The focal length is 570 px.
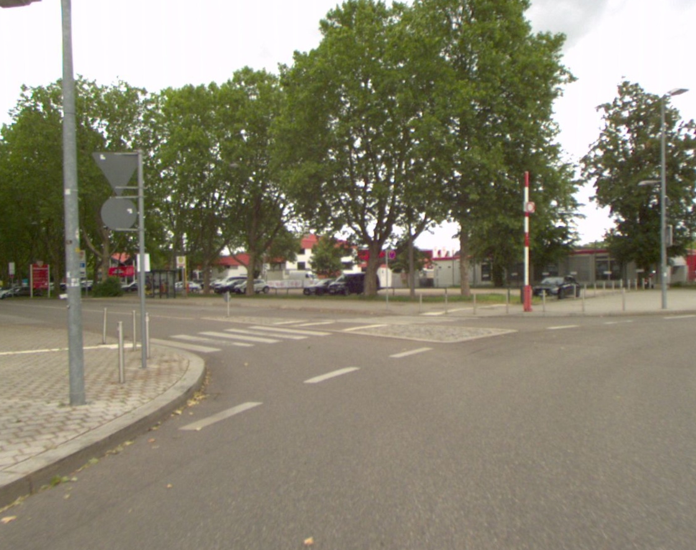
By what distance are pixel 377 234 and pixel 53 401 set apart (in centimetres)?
3272

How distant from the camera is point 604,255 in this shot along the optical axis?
171 ft

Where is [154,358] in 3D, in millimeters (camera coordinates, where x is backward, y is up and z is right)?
(-12218, -1840, -4232)

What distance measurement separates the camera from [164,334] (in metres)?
18.1

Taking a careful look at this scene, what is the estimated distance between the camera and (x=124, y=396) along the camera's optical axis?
7.90 m

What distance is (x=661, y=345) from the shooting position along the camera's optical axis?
43.7 feet

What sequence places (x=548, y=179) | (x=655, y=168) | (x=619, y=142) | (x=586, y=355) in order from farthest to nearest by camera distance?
(x=619, y=142), (x=655, y=168), (x=548, y=179), (x=586, y=355)

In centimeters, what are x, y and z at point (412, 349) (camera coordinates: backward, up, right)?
(-1363, -181, 156)

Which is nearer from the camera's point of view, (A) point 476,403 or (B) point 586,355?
(A) point 476,403

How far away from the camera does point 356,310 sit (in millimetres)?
29107

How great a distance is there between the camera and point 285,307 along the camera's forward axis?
32897 mm

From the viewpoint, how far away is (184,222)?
189 feet

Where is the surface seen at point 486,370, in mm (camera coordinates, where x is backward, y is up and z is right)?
(-10579, -1793, 2584)

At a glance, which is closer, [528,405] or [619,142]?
[528,405]

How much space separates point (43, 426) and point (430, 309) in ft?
79.5

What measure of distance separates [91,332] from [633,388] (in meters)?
17.2

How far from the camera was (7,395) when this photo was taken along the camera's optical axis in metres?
8.03

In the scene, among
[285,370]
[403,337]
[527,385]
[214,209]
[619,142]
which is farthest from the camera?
[214,209]

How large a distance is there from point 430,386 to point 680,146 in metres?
41.5

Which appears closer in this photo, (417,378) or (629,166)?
(417,378)

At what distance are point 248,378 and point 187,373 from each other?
42.1 inches

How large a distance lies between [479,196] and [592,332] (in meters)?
19.6

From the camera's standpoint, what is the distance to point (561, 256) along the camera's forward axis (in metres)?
49.7
